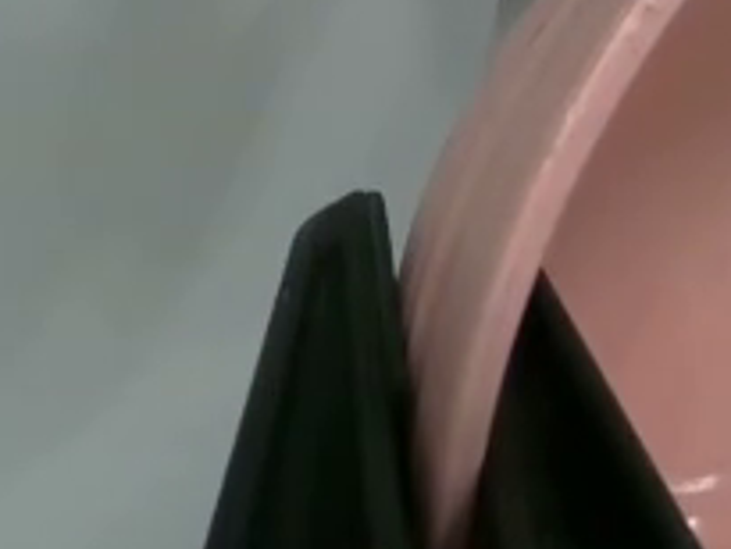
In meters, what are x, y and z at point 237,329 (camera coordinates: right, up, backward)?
(-0.036, -0.016, -0.323)

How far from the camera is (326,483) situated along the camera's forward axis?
3.87 inches

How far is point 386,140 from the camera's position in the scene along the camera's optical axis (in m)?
0.308

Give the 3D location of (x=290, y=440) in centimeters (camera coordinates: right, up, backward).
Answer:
(-0.7, -1.4, -10.0)

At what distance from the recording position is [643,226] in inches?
5.98

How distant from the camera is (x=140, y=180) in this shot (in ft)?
0.841

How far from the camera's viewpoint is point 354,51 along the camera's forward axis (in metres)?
0.274

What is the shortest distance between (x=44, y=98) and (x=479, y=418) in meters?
0.153

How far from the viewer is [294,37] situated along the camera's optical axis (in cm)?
25.8

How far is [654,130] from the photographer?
145 millimetres

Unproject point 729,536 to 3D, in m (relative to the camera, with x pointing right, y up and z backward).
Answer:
(0.052, -0.038, -0.167)

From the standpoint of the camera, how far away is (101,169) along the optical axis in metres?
0.247

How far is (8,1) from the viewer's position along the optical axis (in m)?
0.203

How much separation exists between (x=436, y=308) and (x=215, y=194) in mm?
180
